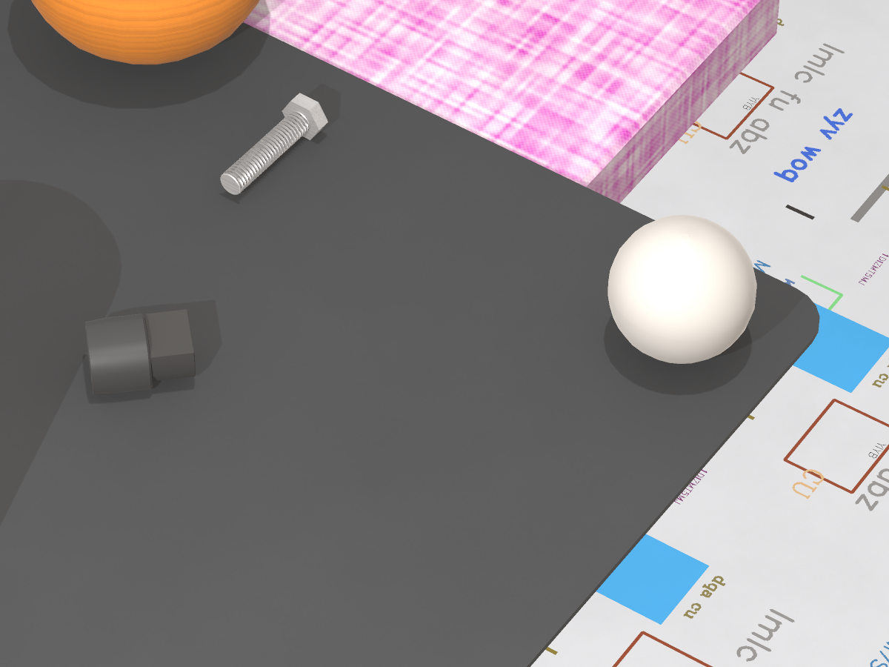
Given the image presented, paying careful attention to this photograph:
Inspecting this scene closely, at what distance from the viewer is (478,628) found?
3.399ft

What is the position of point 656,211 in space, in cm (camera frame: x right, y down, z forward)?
(11.8, -6.8, 213.0)

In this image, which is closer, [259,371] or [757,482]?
[259,371]

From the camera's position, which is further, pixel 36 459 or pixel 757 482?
pixel 757 482

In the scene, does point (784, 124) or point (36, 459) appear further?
point (784, 124)

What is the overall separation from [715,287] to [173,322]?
15.6 centimetres

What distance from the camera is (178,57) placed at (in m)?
1.171

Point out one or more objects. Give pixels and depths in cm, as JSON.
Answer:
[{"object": "bolt", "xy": [275, 142], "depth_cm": 115.5}]

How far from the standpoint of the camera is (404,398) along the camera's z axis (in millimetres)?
1095

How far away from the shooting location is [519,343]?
1.110m

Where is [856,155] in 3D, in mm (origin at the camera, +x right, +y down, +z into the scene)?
(234, -101, 2162)

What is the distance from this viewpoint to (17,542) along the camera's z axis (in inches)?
41.60

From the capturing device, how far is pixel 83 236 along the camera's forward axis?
3.739 feet

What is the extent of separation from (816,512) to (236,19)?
0.869 meters

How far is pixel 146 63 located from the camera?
1172 millimetres

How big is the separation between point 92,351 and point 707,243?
17.7 centimetres

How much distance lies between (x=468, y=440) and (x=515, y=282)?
64 mm

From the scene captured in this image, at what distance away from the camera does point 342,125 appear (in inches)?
46.20
